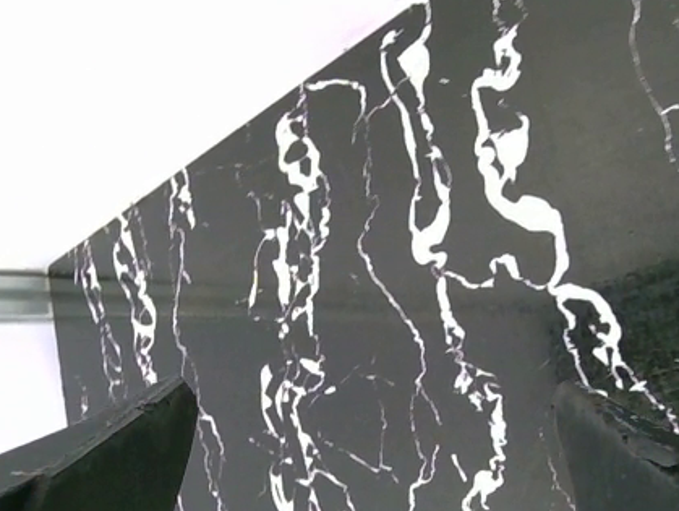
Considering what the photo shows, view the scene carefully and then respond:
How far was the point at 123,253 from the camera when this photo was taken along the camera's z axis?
41.9 centimetres

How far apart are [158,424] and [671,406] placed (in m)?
0.158

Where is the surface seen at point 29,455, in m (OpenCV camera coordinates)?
(-0.044, 0.029, 0.091)

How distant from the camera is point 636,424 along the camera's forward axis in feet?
0.345

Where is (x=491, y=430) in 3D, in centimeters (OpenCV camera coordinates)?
(5.8, 6.7, 23.4)

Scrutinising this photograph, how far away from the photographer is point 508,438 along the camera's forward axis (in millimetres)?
229

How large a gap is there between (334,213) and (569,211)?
0.113m

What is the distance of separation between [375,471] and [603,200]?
0.148 metres

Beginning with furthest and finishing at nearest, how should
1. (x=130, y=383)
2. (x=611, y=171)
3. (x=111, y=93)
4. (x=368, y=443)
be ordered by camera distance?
(x=130, y=383) → (x=111, y=93) → (x=368, y=443) → (x=611, y=171)

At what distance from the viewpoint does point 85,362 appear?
44.7 cm

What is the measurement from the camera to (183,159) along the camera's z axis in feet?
1.225

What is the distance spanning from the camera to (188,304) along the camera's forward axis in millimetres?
369

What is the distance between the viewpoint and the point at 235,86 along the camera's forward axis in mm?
314

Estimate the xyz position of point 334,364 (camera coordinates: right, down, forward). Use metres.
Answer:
(-0.002, 0.050, 0.290)

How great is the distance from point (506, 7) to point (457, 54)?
25 mm

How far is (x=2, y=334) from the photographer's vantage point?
1.550ft

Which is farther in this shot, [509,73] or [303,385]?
[303,385]

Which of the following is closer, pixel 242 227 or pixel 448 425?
pixel 448 425

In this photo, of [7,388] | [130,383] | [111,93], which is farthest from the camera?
[7,388]

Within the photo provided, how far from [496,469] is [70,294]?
34.9cm

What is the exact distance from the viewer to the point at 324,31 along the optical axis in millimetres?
286

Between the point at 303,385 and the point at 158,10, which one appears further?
the point at 303,385
